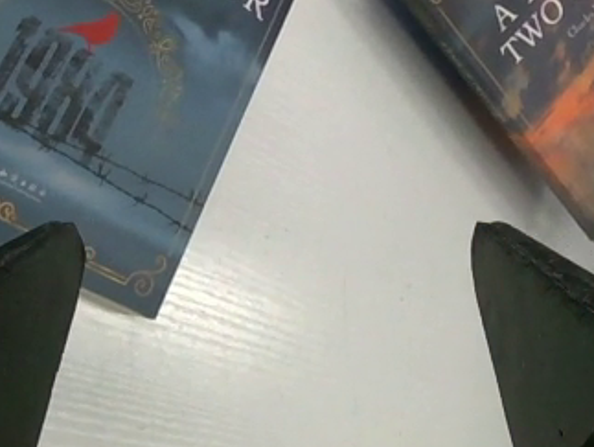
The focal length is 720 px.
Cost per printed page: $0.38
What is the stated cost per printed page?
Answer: The stated cost per printed page is $0.38.
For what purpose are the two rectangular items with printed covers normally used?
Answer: They are books, which are normally used for reading.
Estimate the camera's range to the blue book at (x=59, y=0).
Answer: 0.253 meters
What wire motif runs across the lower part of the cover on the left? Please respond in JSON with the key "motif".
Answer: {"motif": "barbed wire"}
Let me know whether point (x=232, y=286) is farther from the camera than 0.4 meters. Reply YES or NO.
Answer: NO
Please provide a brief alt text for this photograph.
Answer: Two books with illustrated covers lie on a pale surface, with two dark gripper fingers visible at the sides.
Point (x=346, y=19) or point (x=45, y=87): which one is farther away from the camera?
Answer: Point (x=346, y=19)
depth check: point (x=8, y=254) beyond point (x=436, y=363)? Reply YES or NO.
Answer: NO
